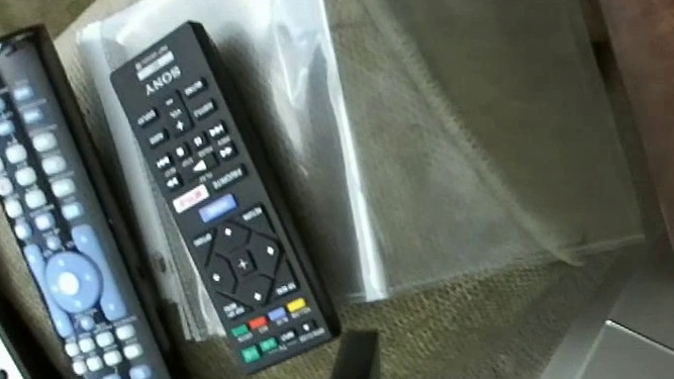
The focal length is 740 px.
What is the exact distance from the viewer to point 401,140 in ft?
0.931

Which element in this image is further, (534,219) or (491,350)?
(491,350)

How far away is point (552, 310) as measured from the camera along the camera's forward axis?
35.0cm

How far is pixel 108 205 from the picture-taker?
32.1cm

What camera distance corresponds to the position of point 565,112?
296mm

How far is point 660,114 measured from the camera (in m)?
0.355

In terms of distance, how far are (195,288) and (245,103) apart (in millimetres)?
83

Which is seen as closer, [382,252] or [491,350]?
[382,252]

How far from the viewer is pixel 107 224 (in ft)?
1.032

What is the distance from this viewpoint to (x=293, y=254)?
28.2 centimetres

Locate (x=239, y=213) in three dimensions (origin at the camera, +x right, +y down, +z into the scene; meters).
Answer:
(-0.036, 0.010, 0.291)

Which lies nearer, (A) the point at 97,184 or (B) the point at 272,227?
(B) the point at 272,227

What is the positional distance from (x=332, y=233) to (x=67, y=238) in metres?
0.112

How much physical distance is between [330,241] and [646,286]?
168mm

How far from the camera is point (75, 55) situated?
34.2 cm

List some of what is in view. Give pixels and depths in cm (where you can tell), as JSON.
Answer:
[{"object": "clear bag", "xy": [478, 91]}, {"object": "black remote", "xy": [226, 194], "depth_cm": 29.2}]

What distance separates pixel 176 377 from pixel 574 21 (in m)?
0.224

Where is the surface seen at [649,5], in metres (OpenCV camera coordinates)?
(0.151, -0.090, 0.352)
